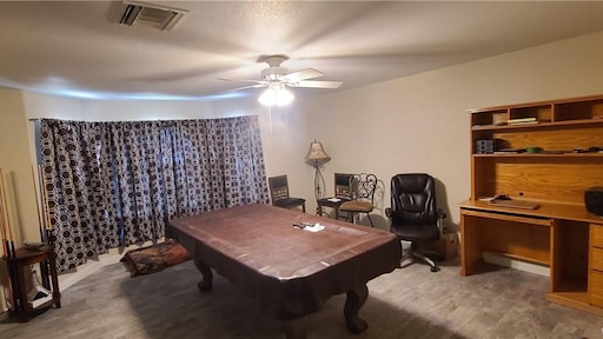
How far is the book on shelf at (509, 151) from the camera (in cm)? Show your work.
Endpoints: (494, 151), (526, 151)
Physical span ≈ 31.3 cm
Span in pixels = 526 - 494 = 32 px
Focal length ≈ 330 px
Depth = focal length * physical span / span in pixels = 330 * 31.3 / 32 = 322.8 cm
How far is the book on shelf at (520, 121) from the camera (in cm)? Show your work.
Endpoints: (507, 121), (537, 120)
Physical span ≈ 27.7 cm
Span in pixels = sqrt((537 - 507)^2 + (121 - 120)^2) = 30 px
Depth = focal length * physical span / span in pixels = 330 * 27.7 / 30 = 304.7 cm
